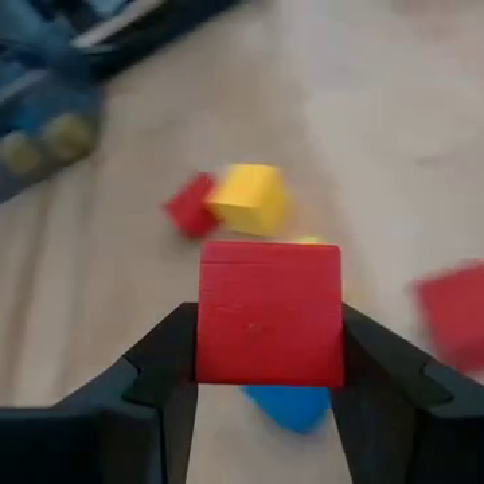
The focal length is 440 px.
Figure out whether the small red cube at (187, 210) or the blue block at (295, 405) is nearer the camera. Answer in a sentence. The nearer one is the blue block.
Verify: width of the red block at (268, 343) > 6 centimeters? Answer yes or no. no
From this vantage point, how far off is the red block at (268, 343)? Tell me briefly. Approximately 8.8 centimeters.
what is distance between the red block at (268, 343) and the blue block at (295, 405)
Tell me briefly. Approximately 9.7 centimeters.
